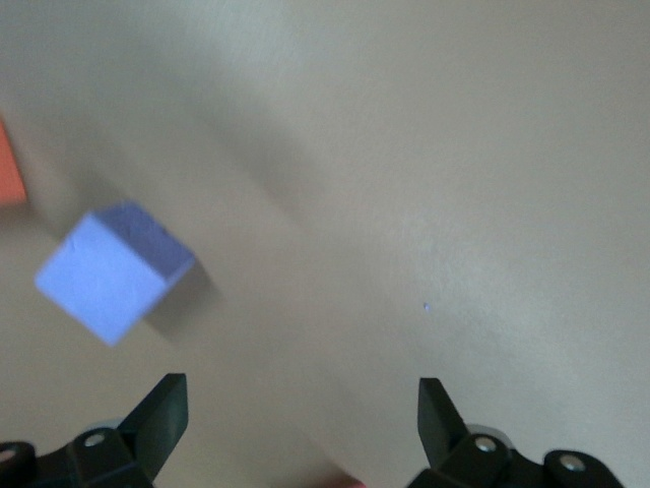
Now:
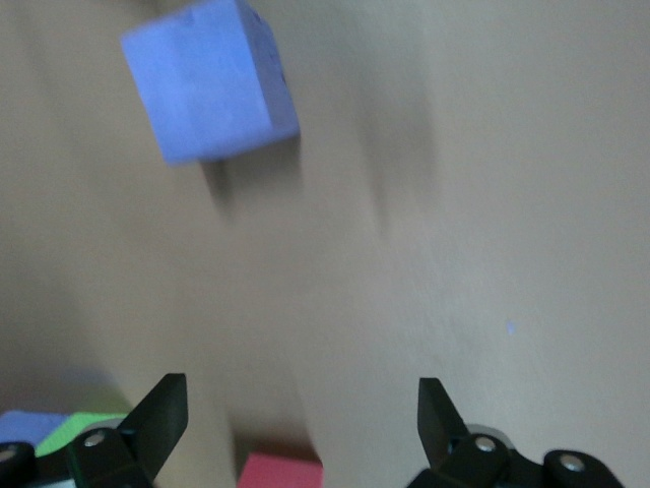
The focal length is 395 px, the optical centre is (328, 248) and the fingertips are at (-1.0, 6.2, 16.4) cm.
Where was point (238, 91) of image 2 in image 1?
[130, 272]
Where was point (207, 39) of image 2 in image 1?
[92, 251]
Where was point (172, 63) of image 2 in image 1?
[77, 279]
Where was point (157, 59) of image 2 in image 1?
[66, 282]
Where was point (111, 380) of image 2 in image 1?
out of view
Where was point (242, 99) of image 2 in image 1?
[135, 276]
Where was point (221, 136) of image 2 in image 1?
[136, 306]
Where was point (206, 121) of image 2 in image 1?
[121, 302]
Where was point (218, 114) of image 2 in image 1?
[126, 294]
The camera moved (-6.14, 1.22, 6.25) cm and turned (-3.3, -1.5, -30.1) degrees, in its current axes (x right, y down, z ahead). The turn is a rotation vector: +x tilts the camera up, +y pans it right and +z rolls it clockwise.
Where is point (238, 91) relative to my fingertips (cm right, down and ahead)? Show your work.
Same point in image 1: (130, 272)
Lens distortion: small
Without the rotation = (130, 272) rotated by (3.3, 1.5, 30.1) degrees = (162, 151)
Disparity in x = 162 - 238 = -76 px
Pixels from centre = 162 - 328 = -166 px
Depth = (focal length * move right - pixels from centre * move ahead) / disparity = (395 * (-6.14) - (-166) * 6.25) / (-76) = (-2425.3 - (-1037.5)) / (-76) = -1387.8 / (-76) = 18.3 cm
Right of the camera = (x - centre x) * depth / focal length = (238 - 328) * 18.3 / 395 = -4.2 cm
Down from the camera = (y - centre y) * depth / focal length = (91 - 248) * 18.3 / 395 = -7.3 cm
From the fingertips = (right, down, depth) - fingertips = (-4.2, -7.3, 18.3) - (-1.0, 6.2, 16.4) = (-3.2, -13.5, 1.9) cm
Would closing now pinch that exact spot? no
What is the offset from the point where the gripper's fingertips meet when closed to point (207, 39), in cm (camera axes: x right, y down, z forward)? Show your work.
Same point in image 1: (92, 251)
Lens distortion: small
Without the rotation = (92, 251) rotated by (3.3, 1.5, 30.1) degrees = (139, 114)
Disparity in y = 114 - 39 = 75 px
Pixels from centre = 114 - 248 = -134 px
Depth = (focal length * move down - pixels from centre * move ahead) / disparity = (395 * 1.22 - (-134) * 6.25) / 75 = (481.9 - (-837.5)) / 75 = 1319.4 / 75 = 17.6 cm
Right of the camera = (x - centre x) * depth / focal length = (207 - 328) * 17.6 / 395 = -5.4 cm
Down from the camera = (y - centre y) * depth / focal length = (39 - 248) * 17.6 / 395 = -9.3 cm
From the fingertips = (right, down, depth) - fingertips = (-5.4, -9.3, 17.6) - (-1.0, 6.2, 16.4) = (-4.4, -15.5, 1.2) cm
Would closing now pinch that exact spot? no
